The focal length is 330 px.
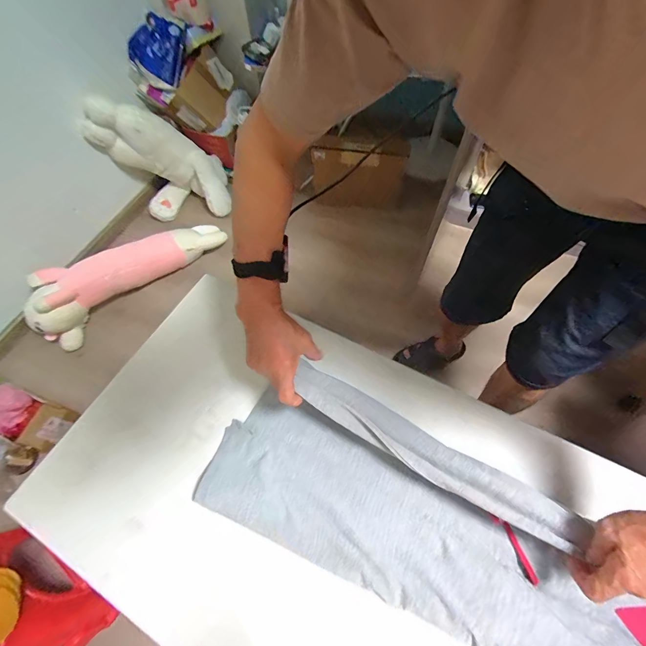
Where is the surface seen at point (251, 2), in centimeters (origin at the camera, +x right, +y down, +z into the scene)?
(-24.9, -112.2, 114.2)

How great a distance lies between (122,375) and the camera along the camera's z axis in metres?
0.586

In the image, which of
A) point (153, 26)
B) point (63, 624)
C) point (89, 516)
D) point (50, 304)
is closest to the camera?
point (89, 516)

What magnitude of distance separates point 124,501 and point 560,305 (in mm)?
748

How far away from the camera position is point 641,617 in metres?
0.419

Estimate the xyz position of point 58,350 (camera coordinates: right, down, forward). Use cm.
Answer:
(-89.0, 9.3, 109.8)

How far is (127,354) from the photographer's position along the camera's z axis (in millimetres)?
1233

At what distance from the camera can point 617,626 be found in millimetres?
397

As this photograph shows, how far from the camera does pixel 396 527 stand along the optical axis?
18.16 inches

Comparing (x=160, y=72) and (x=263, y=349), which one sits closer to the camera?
(x=263, y=349)

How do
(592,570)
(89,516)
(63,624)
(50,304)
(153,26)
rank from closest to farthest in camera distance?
(592,570), (89,516), (63,624), (50,304), (153,26)

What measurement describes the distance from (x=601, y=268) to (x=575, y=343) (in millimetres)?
118

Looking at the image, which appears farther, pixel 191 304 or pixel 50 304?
pixel 50 304

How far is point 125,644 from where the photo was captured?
723mm

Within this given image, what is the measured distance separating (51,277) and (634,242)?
4.694ft

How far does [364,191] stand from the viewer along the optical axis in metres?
1.197

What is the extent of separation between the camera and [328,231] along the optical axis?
1151 mm

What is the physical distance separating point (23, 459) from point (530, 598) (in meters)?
1.203

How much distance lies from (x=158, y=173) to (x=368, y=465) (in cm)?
134.6

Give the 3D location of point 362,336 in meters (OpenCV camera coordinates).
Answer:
(0.139, 0.049, 1.155)

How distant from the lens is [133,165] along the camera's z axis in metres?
1.371

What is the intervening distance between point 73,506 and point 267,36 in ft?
4.266

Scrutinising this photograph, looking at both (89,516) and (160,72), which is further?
(160,72)
